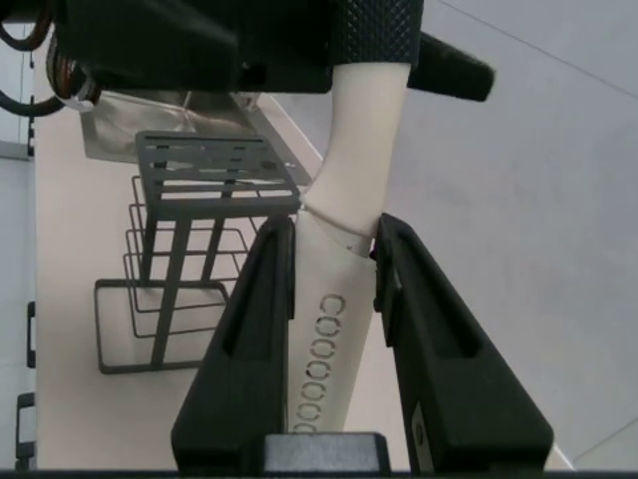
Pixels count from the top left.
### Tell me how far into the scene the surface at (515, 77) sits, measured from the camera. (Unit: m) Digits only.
0.591

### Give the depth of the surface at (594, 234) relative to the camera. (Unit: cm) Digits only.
50.1

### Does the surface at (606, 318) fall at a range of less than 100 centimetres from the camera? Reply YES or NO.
YES

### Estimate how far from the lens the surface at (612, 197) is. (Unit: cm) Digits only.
48.3

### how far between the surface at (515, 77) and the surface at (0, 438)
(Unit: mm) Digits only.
1207

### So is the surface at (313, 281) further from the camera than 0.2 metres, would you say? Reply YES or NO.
NO

